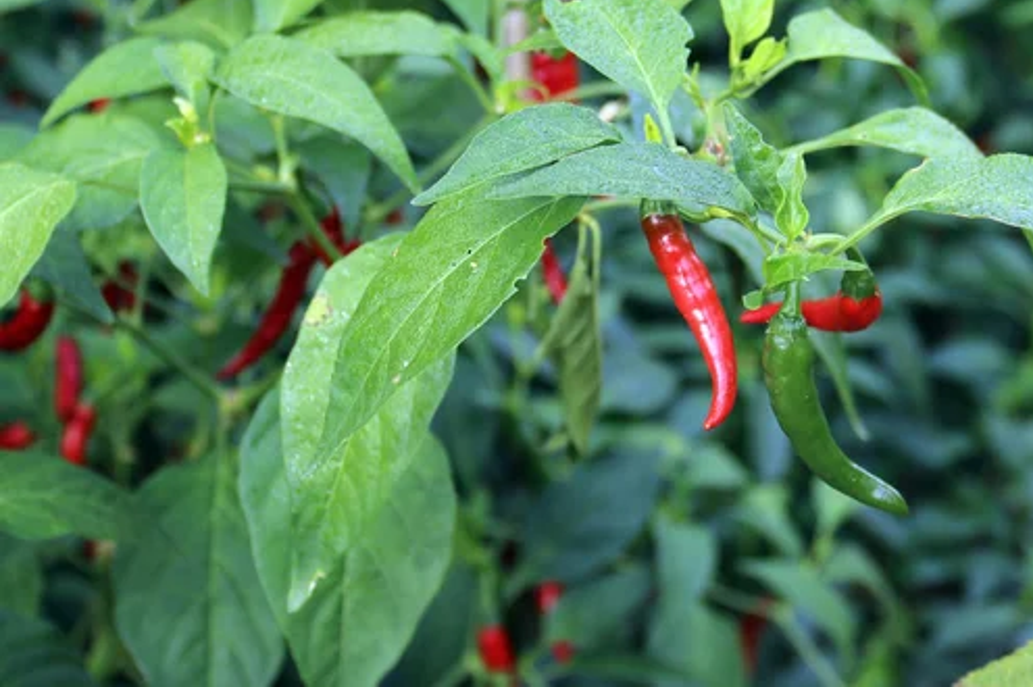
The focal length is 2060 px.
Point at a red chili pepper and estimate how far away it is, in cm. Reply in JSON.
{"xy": [696, 307], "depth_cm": 54.8}
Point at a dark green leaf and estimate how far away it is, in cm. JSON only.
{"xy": [632, 177], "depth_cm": 47.8}
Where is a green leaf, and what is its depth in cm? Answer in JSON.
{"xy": [365, 452], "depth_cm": 54.0}
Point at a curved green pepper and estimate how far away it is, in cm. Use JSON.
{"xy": [811, 415], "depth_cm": 53.1}
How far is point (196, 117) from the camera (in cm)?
58.4
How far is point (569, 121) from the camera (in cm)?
50.8
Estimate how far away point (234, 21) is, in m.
0.659
